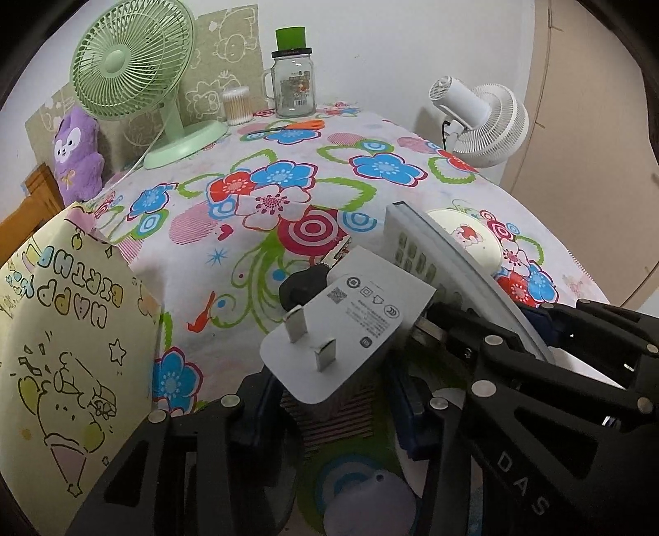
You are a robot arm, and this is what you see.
Let me know the depth of the surface at (288, 90).
A) 62 cm
B) 35 cm
B) 35 cm

In this image, which is closer: the surface at (487, 257) or the white charger at (350, 326)?
A) the surface at (487, 257)
B) the white charger at (350, 326)
B) the white charger at (350, 326)

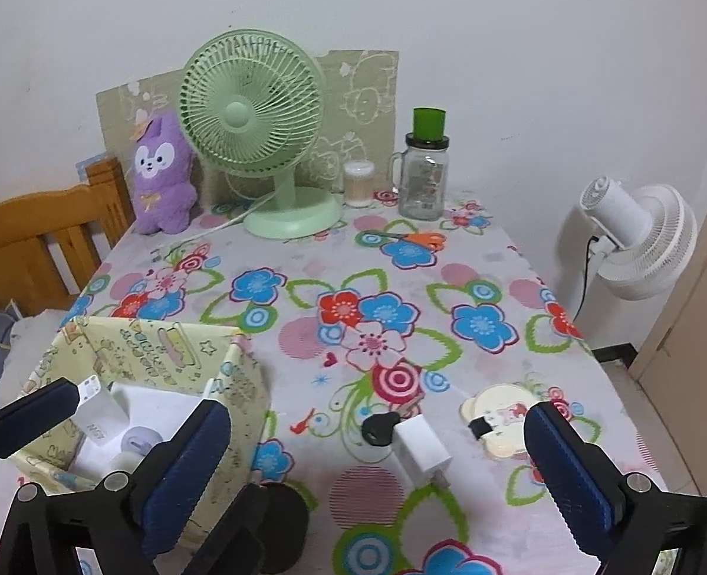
Let me know the depth of the black disc at (285, 529).
A) 21 cm
B) 13 cm
A) 21 cm

In this image, which is closer: the white charger at (424, 450) or the cream round case at (497, 417)?
A) the cream round case
B) the white charger
B) the white charger

